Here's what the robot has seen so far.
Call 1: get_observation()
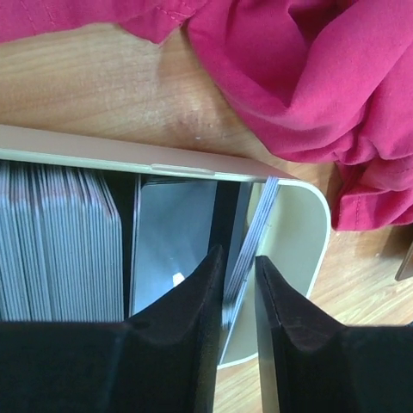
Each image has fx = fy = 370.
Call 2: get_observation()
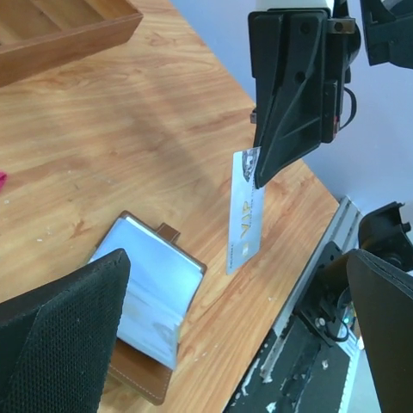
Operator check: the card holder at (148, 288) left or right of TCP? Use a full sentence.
To grasp the card holder at (148, 288), the jaws have to slide left.
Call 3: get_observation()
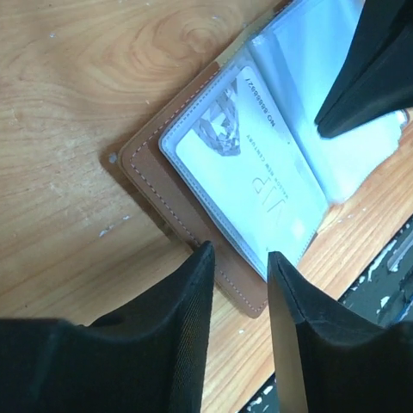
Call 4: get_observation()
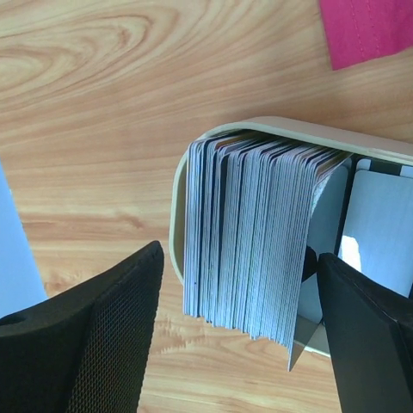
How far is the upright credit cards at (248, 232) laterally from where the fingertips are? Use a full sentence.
The left-right offset of the upright credit cards at (248, 232) with respect to the end effector is 3 mm right.
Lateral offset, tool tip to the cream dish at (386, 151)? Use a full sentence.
The lateral offset of the cream dish at (386, 151) from the gripper fingertips is 54 mm right.
